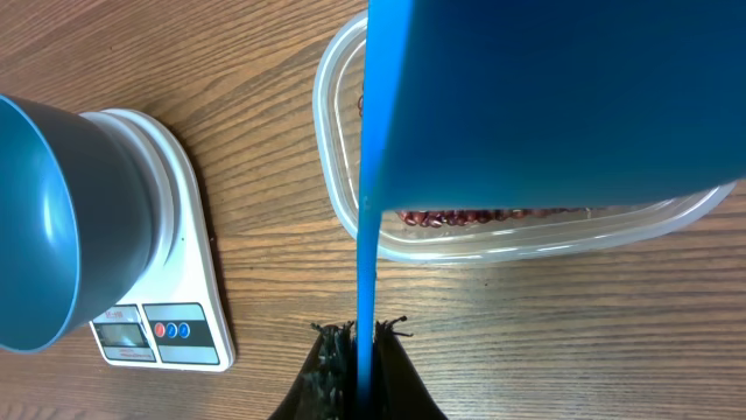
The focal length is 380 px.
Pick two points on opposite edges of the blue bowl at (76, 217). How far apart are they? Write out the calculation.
True size ~ 13.3 cm
Opposite edges: (76, 116), (76, 327)
Apparent size = 327 - 116 = 211 px
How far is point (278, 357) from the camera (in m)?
0.296
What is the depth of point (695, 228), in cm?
19.0
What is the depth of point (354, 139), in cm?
18.6
